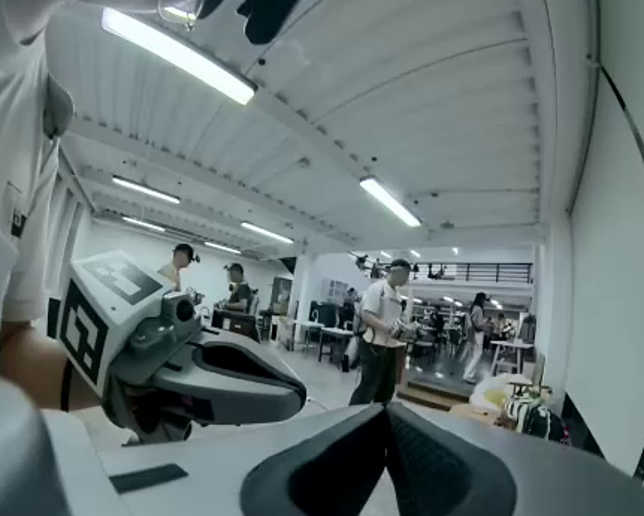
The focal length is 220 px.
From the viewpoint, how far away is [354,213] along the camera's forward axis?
3753 mm

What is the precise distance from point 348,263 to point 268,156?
2.759 m

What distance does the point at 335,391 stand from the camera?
3.008 m

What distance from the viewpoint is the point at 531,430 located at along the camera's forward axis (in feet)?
2.275

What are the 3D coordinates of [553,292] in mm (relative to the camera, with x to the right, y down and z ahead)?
(2175, 257, 1401)

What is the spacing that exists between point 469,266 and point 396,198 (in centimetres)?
271.7

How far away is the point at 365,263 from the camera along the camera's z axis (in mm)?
4639

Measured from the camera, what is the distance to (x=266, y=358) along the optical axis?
200mm

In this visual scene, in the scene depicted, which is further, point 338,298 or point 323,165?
point 338,298

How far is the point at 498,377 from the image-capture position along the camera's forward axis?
2.167 m

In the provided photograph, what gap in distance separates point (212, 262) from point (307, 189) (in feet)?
11.538

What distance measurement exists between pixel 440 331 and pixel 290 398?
466.4 cm

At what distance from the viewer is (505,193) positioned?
2.090m

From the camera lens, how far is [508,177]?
6.062 feet

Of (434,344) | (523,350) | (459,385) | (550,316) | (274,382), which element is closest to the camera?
(274,382)

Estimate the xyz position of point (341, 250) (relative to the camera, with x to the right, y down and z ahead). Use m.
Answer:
(0.389, -0.157, 4.647)

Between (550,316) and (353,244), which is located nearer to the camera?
(550,316)

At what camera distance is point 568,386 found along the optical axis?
0.922 meters

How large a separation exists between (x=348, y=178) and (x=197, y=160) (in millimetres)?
2116

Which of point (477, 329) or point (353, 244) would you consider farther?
point (353, 244)

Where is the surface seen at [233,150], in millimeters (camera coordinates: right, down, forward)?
(-1109, -1309, 2740)

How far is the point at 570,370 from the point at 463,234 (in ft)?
8.401

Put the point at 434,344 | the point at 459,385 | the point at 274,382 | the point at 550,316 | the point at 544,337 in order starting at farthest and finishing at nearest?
the point at 434,344 > the point at 459,385 > the point at 544,337 > the point at 550,316 > the point at 274,382
